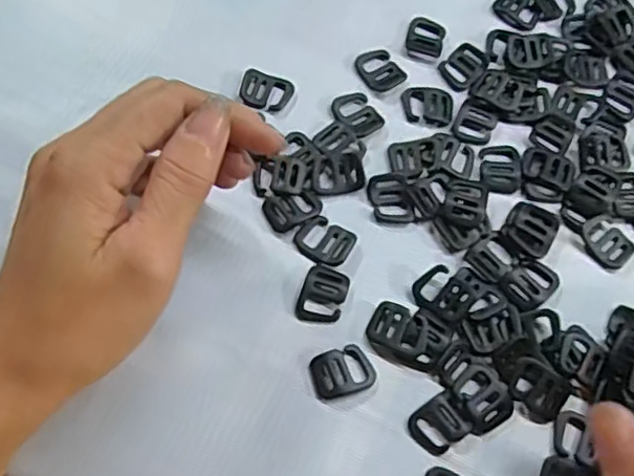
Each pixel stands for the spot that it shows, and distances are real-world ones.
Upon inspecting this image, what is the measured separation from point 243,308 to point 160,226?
0.229ft

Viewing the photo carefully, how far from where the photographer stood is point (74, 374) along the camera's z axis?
0.200 m

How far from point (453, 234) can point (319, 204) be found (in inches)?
2.30

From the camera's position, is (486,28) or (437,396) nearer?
(437,396)

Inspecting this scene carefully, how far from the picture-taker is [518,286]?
27.3 cm

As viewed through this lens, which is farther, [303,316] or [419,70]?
[419,70]

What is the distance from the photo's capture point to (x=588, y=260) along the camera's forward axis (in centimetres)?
28.3

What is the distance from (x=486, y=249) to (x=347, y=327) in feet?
0.228

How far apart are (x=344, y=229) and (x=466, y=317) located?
61 mm

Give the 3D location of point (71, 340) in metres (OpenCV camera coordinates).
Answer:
(-0.074, 0.031, 0.194)

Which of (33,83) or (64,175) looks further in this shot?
(33,83)

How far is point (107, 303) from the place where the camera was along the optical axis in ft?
0.640

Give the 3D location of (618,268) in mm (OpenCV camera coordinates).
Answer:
(127, 13, 283)

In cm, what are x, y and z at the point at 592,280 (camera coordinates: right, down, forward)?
(11.5, 1.8, 28.0)

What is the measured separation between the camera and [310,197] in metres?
0.280

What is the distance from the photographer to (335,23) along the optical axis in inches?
12.81

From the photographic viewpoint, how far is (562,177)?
292mm

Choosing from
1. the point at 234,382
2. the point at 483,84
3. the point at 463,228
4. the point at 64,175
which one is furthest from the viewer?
the point at 483,84

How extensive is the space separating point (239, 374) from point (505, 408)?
10.2 cm

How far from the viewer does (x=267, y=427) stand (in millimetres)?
244

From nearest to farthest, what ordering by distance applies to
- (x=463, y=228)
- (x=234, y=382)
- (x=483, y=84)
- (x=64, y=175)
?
(x=64, y=175), (x=234, y=382), (x=463, y=228), (x=483, y=84)

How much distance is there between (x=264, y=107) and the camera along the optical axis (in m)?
0.297

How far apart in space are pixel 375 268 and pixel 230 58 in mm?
127
